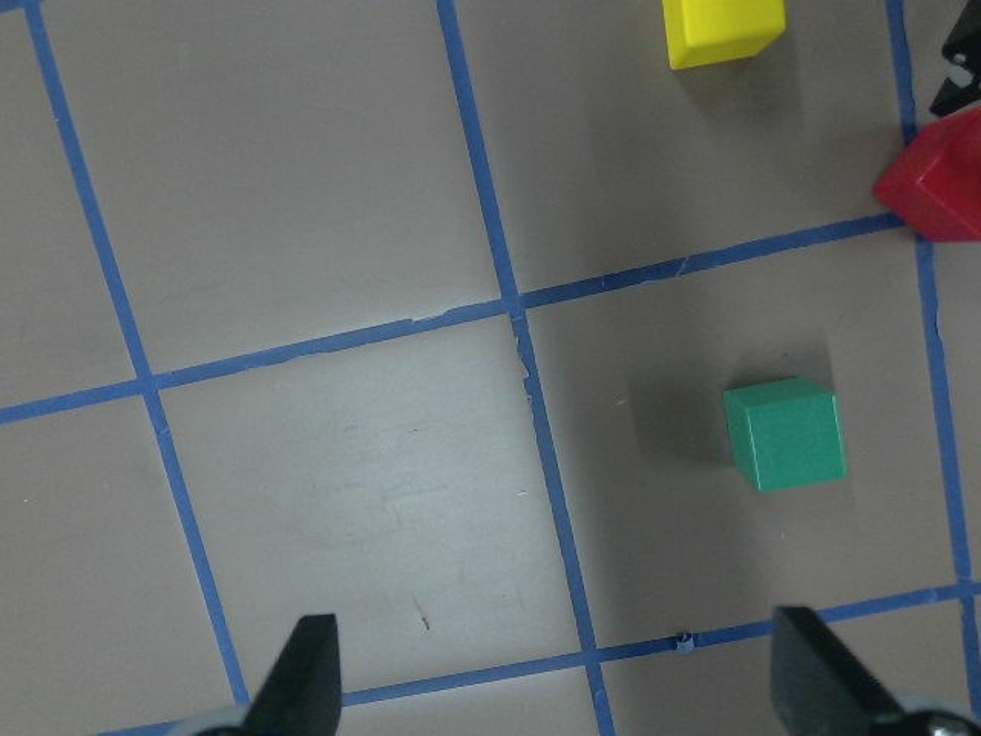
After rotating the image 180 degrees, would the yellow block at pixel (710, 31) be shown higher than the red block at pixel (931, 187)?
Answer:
no
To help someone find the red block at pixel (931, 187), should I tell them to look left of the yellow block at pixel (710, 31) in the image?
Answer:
no
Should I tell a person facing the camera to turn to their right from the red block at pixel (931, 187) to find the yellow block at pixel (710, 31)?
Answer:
yes
